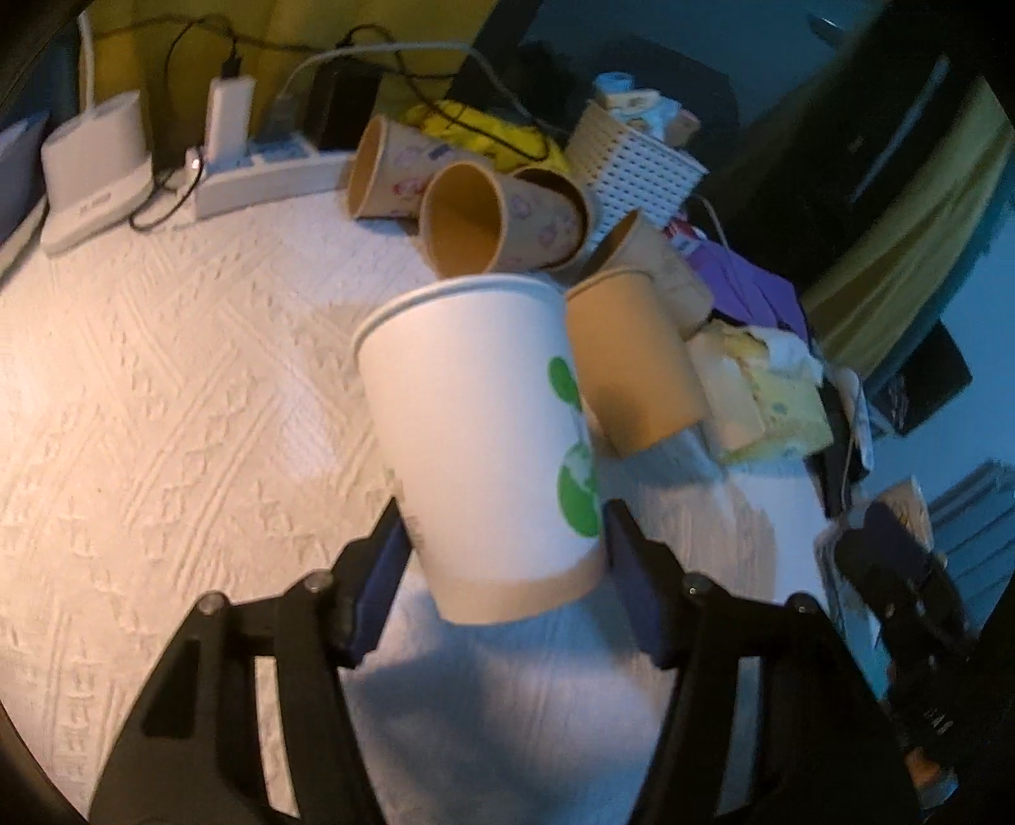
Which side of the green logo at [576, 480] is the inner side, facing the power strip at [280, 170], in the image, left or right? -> left
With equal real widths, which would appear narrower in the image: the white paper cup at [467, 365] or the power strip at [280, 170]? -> the power strip
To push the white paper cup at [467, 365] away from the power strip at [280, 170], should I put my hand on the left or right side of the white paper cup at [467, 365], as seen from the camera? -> left
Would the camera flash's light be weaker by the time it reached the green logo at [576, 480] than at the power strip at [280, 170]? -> no
